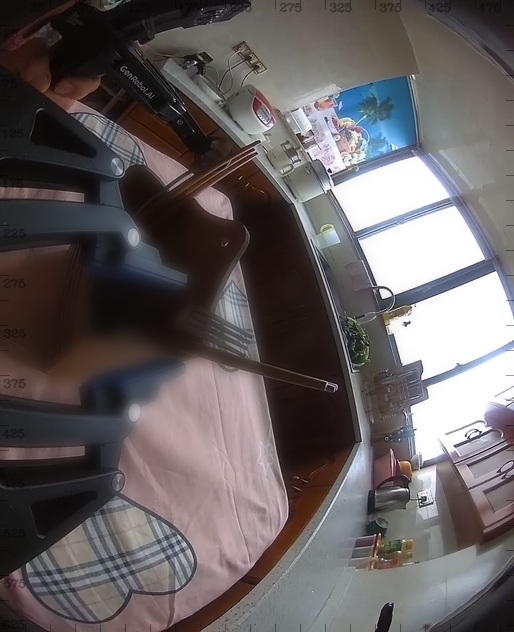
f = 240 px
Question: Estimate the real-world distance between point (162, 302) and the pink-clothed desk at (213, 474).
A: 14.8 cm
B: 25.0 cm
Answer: B

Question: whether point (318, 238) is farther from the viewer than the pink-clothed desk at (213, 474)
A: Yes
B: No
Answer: A

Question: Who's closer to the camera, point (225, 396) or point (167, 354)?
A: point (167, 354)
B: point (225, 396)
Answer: A

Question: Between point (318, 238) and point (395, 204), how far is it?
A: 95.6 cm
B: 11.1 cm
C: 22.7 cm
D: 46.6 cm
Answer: A

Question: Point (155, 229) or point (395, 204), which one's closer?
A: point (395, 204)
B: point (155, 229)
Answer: B

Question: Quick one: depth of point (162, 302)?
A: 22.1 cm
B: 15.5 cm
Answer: B

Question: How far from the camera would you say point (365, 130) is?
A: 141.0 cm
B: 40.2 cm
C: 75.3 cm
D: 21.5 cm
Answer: A

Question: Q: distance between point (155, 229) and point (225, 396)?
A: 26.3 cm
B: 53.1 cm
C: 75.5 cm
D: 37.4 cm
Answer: A

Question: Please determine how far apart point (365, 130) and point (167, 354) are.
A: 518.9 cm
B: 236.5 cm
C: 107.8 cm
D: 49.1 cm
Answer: B

